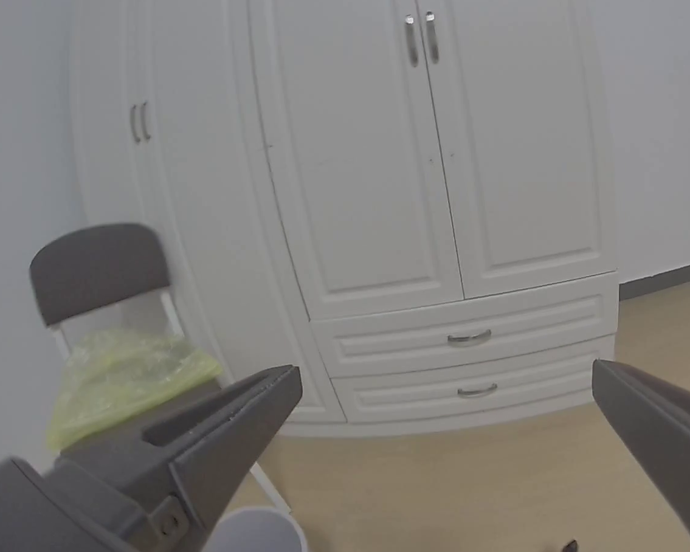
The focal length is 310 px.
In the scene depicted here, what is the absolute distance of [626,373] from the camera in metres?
0.066

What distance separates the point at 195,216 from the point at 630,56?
1.647 meters

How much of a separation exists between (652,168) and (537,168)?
2.961 feet

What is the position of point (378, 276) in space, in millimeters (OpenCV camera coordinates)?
(78, 1, 754)

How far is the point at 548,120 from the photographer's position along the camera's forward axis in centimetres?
51.1

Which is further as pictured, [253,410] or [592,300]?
[592,300]

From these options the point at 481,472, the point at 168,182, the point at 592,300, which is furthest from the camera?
the point at 168,182

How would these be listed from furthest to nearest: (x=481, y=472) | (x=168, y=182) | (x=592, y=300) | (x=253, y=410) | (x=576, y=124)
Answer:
(x=168, y=182), (x=481, y=472), (x=592, y=300), (x=576, y=124), (x=253, y=410)

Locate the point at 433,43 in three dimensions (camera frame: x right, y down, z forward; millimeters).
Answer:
(159, -476, 520)

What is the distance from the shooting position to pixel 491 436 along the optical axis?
822 millimetres

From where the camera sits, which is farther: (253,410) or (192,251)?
(192,251)

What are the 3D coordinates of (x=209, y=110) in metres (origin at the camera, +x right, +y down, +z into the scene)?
(-0.360, -0.388, 0.721)

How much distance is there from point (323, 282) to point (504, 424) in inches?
26.36

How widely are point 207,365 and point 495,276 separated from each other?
68.0 cm

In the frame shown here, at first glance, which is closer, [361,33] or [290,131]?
[361,33]

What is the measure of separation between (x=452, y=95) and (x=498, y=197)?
24.4cm

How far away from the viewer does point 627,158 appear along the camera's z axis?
0.862 metres

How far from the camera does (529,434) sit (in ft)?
2.517

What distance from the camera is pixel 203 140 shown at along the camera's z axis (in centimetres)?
75.4

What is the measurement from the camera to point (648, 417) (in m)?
0.051

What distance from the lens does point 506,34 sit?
18.43 inches

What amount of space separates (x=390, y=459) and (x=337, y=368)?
31.5 centimetres

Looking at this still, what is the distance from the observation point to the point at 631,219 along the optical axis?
0.948 metres
